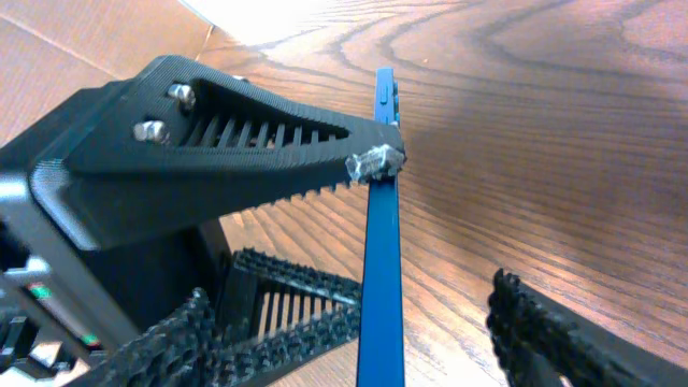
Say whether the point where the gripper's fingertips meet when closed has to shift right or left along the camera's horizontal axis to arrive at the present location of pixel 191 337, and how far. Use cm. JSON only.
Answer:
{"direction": "left", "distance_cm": 3.3}

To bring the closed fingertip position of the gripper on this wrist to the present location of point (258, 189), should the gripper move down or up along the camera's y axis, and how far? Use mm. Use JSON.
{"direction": "up", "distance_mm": 35}

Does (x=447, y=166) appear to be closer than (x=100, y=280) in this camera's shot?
No

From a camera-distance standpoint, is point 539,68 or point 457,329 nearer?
point 457,329

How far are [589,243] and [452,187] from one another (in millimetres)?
93

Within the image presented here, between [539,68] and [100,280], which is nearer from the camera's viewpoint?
[100,280]

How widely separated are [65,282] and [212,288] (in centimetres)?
8.0

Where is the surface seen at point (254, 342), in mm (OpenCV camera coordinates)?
(-34, 59, 136)

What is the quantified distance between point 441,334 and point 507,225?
83 millimetres

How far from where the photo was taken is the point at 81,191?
65mm

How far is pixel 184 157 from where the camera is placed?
0.07 meters

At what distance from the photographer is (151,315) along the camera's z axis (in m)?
0.10

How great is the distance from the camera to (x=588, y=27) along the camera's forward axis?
0.24 m

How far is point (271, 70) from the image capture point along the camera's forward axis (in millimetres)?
531

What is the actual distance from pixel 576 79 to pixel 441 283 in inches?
6.45

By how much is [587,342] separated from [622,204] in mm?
167

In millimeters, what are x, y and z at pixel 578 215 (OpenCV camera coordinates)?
(138, 14, 200)

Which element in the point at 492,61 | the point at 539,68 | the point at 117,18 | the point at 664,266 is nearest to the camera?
the point at 664,266

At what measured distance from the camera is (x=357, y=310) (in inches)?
5.62

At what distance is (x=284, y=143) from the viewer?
3.82 inches

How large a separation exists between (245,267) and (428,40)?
279 millimetres

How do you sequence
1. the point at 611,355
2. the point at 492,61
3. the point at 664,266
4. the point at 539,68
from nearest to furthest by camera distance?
the point at 611,355 → the point at 664,266 → the point at 539,68 → the point at 492,61

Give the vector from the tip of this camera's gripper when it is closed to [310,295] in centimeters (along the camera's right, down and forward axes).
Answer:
(-1.3, 1.1, 6.1)

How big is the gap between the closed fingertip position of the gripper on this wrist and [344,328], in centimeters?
4.9

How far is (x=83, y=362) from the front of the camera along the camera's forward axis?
0.335ft

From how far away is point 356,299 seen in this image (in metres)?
0.15

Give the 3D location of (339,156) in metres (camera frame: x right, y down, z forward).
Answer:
(0.000, -0.009, 0.085)
